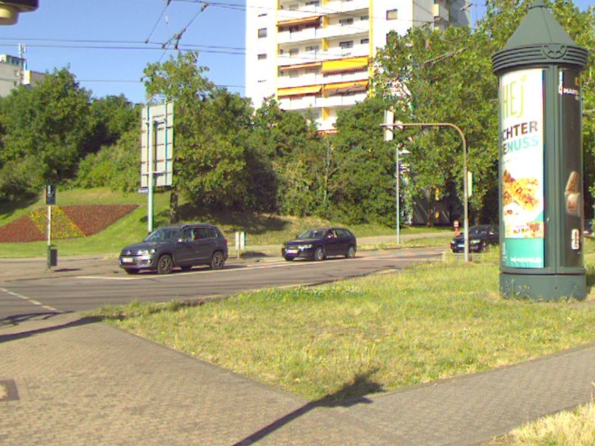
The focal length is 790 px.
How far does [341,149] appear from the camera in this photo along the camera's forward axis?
68.9 m

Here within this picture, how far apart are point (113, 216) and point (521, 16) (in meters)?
44.2

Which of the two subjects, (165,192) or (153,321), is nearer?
(153,321)

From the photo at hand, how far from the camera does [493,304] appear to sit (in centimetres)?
1239

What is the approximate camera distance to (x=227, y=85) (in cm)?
7254

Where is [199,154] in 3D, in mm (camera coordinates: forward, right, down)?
(49608, -6135, -4175)

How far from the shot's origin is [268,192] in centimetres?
5969

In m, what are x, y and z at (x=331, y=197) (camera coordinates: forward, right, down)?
(63.07, 2.77, -2.04)

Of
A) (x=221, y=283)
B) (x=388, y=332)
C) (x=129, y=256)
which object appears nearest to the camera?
(x=388, y=332)

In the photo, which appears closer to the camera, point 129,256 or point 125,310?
point 125,310

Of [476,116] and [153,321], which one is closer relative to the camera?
[153,321]

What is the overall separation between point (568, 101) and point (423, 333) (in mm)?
6228

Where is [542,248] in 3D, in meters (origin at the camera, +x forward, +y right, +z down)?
(13.84, 4.32, 0.42)

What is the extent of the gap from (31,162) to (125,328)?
2375 inches

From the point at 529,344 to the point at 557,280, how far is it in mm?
5545

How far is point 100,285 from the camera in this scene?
1959 cm

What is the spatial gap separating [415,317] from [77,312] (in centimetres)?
553

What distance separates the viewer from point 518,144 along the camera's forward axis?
14.0 m

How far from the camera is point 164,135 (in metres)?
32.0

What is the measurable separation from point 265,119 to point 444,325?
60635 mm

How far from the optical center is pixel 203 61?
53.6 metres

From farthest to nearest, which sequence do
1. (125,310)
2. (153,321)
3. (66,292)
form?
(66,292), (125,310), (153,321)

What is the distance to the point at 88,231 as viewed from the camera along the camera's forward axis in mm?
51801
